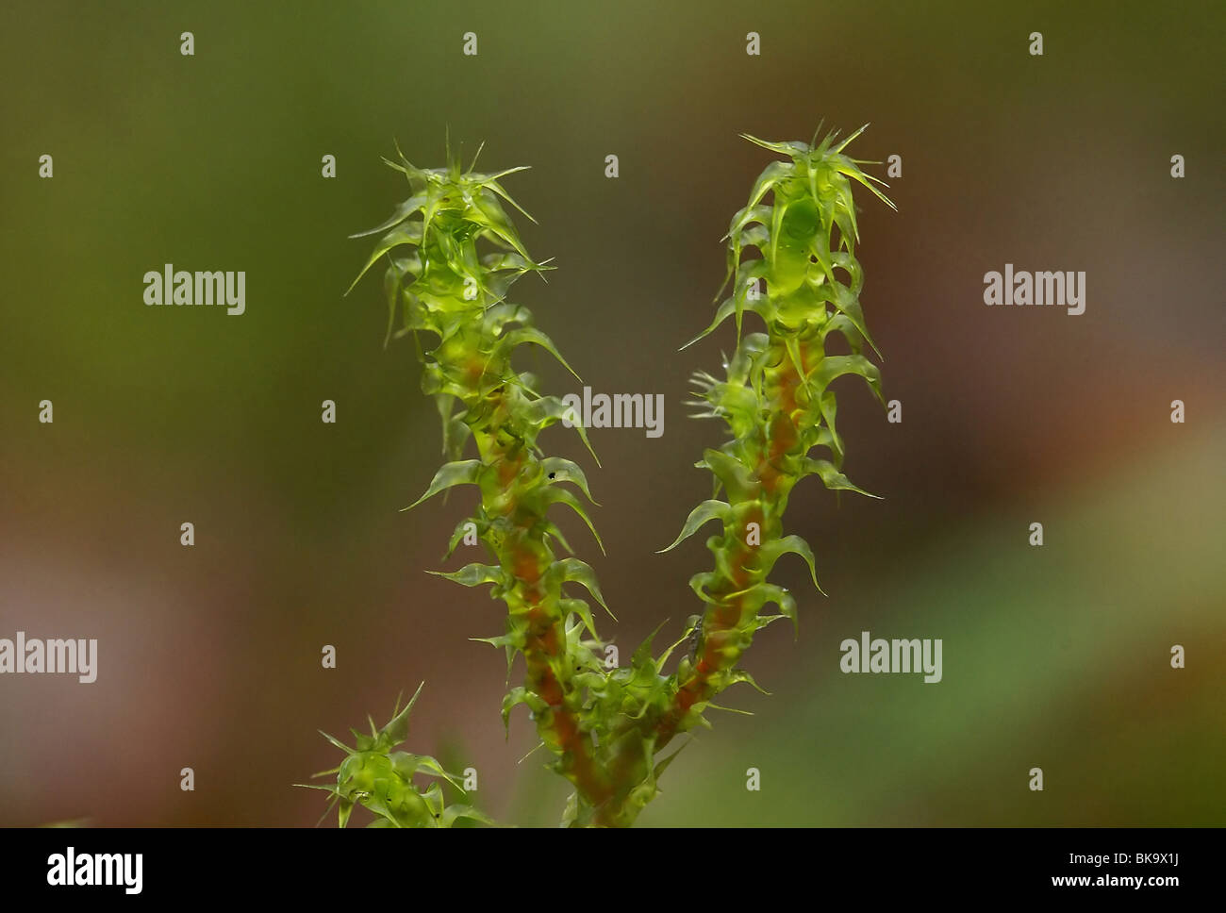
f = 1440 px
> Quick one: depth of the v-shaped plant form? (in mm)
28 mm
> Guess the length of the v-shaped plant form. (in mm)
14 mm
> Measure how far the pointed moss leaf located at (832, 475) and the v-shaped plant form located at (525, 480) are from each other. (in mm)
6 mm
